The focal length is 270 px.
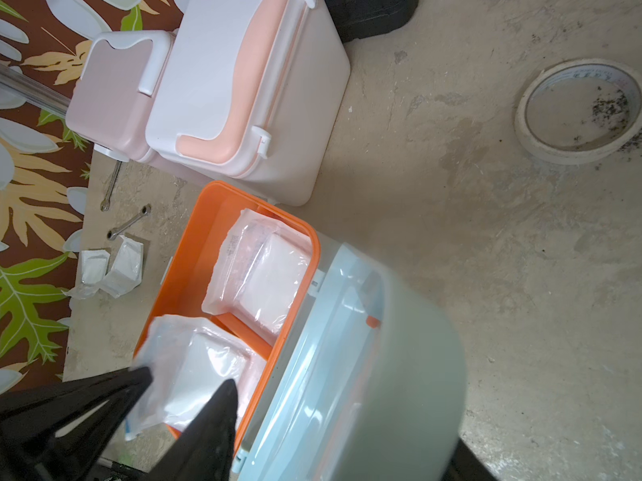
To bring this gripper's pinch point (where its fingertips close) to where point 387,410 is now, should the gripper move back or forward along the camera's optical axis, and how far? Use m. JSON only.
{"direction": "back", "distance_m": 0.042}

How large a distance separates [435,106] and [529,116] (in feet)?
0.308

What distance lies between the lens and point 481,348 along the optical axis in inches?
10.55

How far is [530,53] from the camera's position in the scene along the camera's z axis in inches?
11.47

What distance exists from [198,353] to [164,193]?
400 mm

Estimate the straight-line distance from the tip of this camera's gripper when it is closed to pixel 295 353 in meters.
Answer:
0.117

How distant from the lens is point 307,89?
0.295 meters

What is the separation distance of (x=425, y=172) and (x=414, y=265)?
102 millimetres

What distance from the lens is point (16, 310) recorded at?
1.875 ft

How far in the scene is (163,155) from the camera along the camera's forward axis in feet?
0.994

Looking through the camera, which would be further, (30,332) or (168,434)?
(30,332)

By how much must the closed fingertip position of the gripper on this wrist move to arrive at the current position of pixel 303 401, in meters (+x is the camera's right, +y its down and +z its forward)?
(-0.012, 0.062, 0.108)

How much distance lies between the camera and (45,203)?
63.8 cm

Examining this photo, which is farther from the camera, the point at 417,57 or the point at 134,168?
the point at 134,168

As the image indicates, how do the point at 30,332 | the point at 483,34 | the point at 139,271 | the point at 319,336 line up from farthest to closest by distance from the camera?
the point at 30,332 → the point at 139,271 → the point at 483,34 → the point at 319,336

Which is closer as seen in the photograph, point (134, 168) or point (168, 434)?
point (168, 434)

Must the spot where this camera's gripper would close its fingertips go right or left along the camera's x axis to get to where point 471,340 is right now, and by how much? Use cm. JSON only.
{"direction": "right", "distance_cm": 15.1}

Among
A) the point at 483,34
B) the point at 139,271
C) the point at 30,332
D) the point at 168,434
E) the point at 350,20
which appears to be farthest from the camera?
the point at 30,332

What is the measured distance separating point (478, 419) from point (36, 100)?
1.038m

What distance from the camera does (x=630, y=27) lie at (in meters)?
0.259

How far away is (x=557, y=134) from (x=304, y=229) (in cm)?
26.3

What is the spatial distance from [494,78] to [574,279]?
8.23 inches

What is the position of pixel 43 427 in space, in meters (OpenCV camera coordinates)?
(-0.162, 0.102, 0.153)

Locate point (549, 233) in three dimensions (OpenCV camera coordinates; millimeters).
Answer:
(214, -7, 260)

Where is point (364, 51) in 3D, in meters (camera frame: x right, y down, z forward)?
(0.060, -0.247, 0.380)

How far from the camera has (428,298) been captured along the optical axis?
295 mm

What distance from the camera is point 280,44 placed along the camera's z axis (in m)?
0.245
